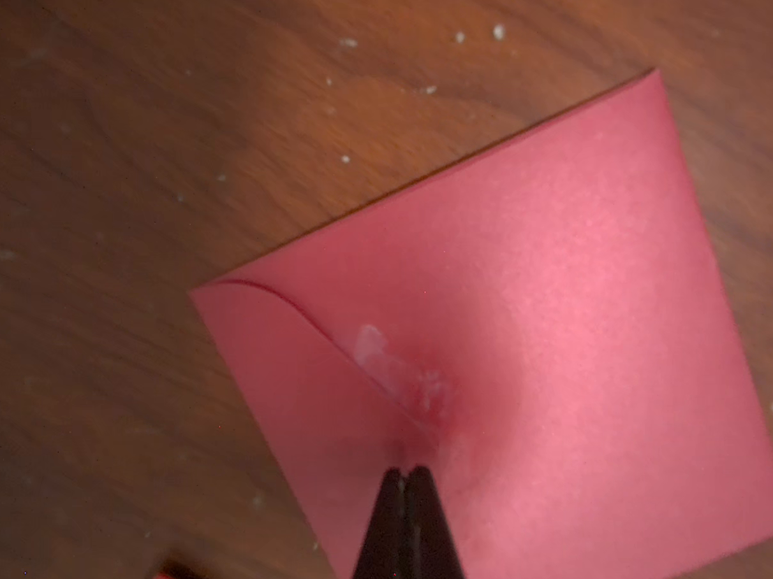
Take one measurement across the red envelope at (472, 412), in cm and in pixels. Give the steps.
Physical size ≈ 11.0 cm
Edges: (294, 493), (726, 299)
Apparent size = √((726 − 294)² + (493 − 299)²) = 474 px
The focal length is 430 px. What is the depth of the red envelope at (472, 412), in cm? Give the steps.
Distance from the camera = focal length × physical size / apparent size = 430 × 11.0 / 474 = 10.0 cm
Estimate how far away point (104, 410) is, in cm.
10.3
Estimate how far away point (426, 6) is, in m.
0.087
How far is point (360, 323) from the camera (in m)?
0.097
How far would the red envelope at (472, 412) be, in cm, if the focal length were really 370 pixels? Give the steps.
Distance from the camera = focal length × physical size / apparent size = 370 × 11.0 / 474 = 8.6 cm
